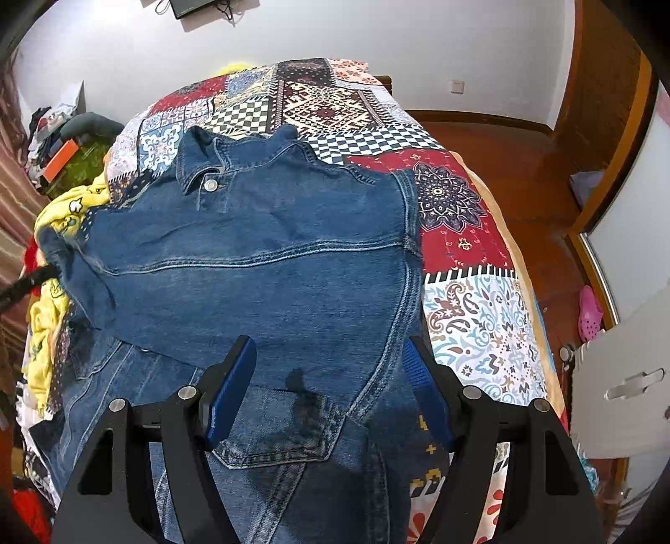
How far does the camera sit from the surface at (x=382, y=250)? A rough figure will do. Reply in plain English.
From the lens, the surface at (x=382, y=250) is about 19 cm away.
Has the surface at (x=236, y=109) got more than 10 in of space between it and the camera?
Yes
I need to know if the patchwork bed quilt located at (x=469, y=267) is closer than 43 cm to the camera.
Yes
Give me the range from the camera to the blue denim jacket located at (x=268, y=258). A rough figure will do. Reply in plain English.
Relative to the camera, the blue denim jacket located at (x=268, y=258) sits at a depth of 21 cm.
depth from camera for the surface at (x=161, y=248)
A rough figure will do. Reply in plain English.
Along the camera's viewing axis, the surface at (x=161, y=248) is 25 cm out.
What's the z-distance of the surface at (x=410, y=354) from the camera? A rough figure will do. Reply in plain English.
From the viewpoint of this photo, the surface at (x=410, y=354) is 11 cm away.
